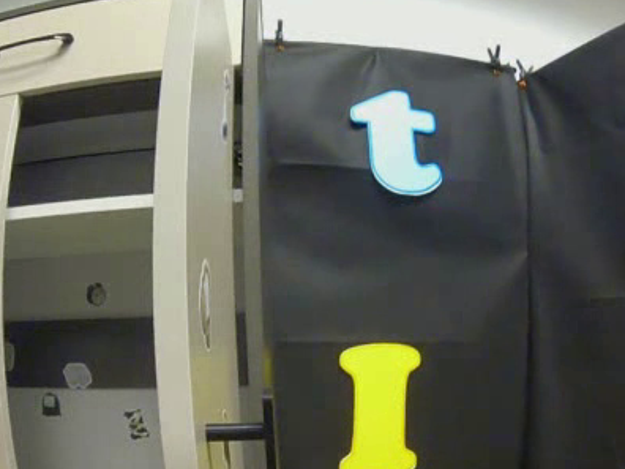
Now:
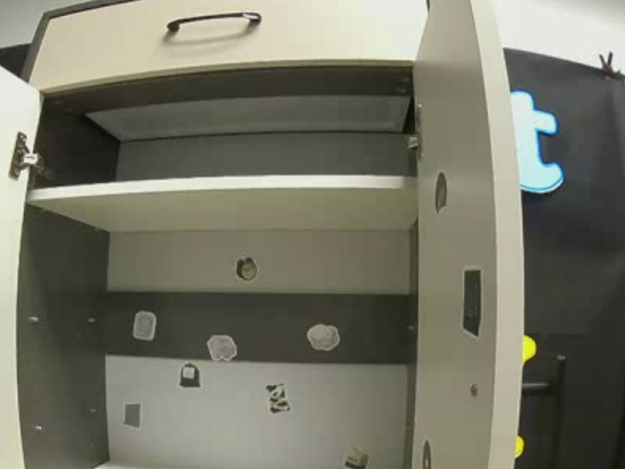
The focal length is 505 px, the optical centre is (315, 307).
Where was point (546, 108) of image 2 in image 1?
[426, 106]
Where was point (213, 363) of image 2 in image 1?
[71, 391]
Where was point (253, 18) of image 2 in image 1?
[65, 38]
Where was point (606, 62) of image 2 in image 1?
[494, 55]
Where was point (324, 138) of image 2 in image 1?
hidden
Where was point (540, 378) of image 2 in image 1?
[429, 387]
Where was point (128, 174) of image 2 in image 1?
out of view
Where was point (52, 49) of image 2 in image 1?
out of view
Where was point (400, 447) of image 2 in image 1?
out of view
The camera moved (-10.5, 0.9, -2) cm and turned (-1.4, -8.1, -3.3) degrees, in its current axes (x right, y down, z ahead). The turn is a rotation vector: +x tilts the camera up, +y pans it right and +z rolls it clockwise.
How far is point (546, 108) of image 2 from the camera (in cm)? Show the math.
In image 1: (426, 106)
Lens distortion: too large to triangulate
Depth by eye ~ 91.0 cm
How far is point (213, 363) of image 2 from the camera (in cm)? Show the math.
In image 1: (71, 391)
Lens distortion: too large to triangulate
Depth by eye ~ 67.4 cm
